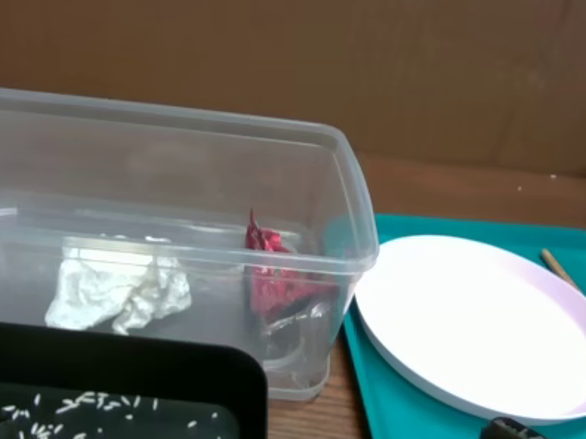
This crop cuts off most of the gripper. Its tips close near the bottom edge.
[request] How much left-right adjustment before the fingers are lined up with the teal serving tray at x=425, y=433 in centimetres? Number only. Use signs: + is left.
[reply] -10.3
[request] Which direction and how far sideways to align the fingertips with the small plate at x=484, y=330 in centimetres? Number only. Use signs: + is left.
[reply] -17.2
[request] How far does the hand need to go straight ahead to be even with the small plate at x=484, y=330 in centimetres? Number only.
[reply] 22.7
